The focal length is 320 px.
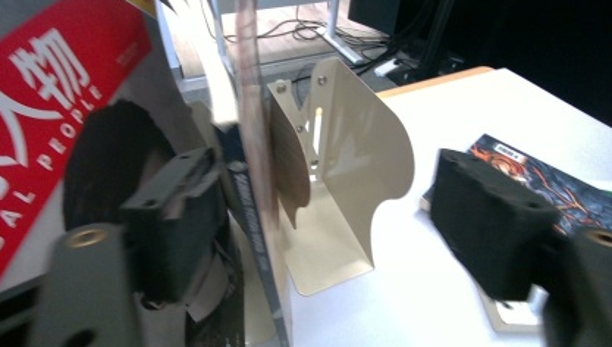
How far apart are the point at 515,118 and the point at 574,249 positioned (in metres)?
0.58

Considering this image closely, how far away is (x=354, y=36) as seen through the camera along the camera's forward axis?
2243 mm

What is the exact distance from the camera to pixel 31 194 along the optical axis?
4.83 inches

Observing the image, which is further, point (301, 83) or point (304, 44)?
point (304, 44)

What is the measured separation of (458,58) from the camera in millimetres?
1758

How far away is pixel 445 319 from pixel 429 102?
0.38 m

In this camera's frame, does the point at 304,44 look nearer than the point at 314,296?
No

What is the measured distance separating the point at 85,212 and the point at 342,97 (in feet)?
0.76

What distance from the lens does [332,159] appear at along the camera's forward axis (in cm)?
37.0

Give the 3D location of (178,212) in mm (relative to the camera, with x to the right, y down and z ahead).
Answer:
(-29, 9, 72)

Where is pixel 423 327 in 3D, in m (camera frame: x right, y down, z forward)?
(0.111, 0.145, 0.299)

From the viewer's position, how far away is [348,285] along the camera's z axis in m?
0.32

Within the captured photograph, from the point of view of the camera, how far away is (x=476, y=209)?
0.08m

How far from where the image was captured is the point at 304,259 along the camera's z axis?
0.34m

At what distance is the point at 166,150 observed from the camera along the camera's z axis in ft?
0.73

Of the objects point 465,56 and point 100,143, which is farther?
point 465,56

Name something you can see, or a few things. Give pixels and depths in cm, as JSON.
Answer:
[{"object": "red-covered magazine", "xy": [44, 86], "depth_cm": 13.4}]

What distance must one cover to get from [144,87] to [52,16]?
67mm
